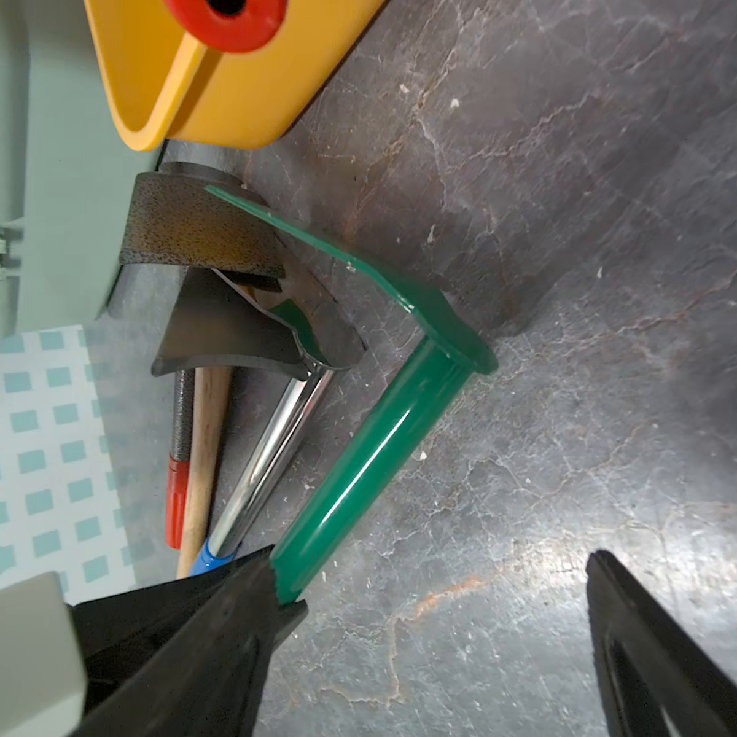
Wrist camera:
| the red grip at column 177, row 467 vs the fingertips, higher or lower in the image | higher |
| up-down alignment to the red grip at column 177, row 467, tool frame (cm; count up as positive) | -15.6 |
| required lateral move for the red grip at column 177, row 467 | left |
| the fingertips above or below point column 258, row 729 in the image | above |
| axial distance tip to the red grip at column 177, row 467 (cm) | 22.1 |
